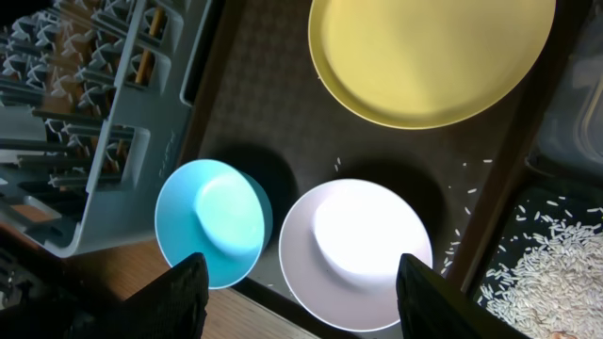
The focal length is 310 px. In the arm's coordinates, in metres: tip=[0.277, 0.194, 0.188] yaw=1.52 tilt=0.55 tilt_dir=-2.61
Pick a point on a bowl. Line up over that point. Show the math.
Bowl: pixel (352, 226)
Where the gripper would land: (366, 213)
Offset right in the picture ≈ -0.012 m
Offset up in the picture ≈ -0.013 m
Picture right, in the arm's axes = (cos(yaw), sin(yaw)) = (cos(1.52), sin(1.52)) = (0.051, 0.999)
Picture up, in the arm's axes = (-sin(yaw), cos(yaw)) = (-0.999, 0.051)
Move = offset right × picture right + offset up × picture up = -0.012 × (0.051, 0.999) + (-0.013) × (-0.999, 0.051) = (0.012, -0.013) m
Goal = tip + move = (0.277, 0.194) + (0.012, -0.013) = (0.289, 0.181) m
Length of the move = √(0.012² + (-0.013)²) = 0.018 m
Lined up to begin with (within 0.02 m)? 0.018 < 0.02, so yes
